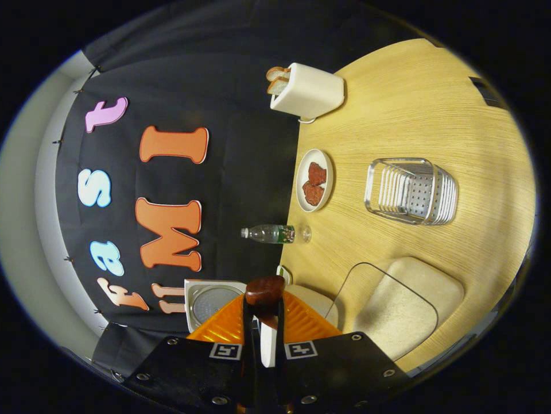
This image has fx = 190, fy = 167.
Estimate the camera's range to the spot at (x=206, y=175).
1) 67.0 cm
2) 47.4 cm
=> 1)
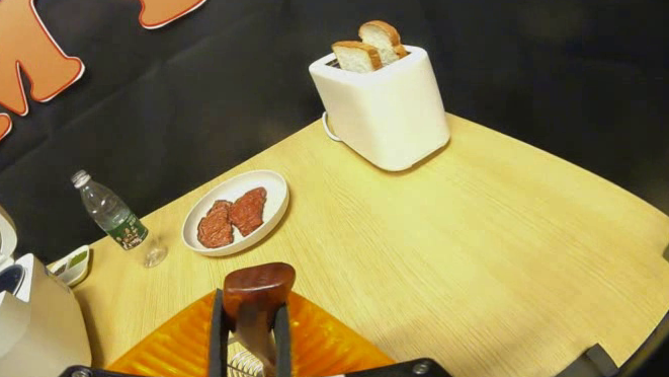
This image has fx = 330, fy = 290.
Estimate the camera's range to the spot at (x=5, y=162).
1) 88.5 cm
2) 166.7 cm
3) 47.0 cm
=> 3)
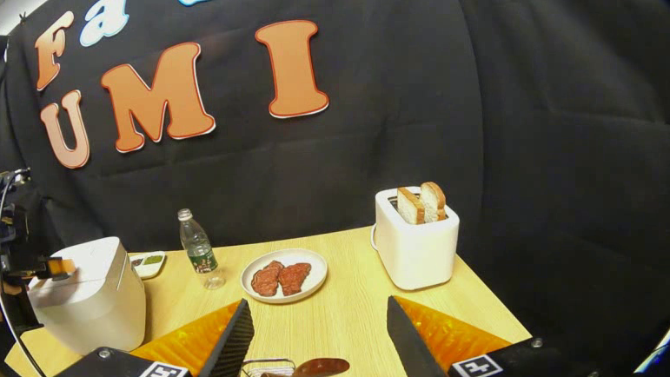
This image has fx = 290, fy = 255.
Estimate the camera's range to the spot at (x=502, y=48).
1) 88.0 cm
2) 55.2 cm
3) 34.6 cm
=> 2)
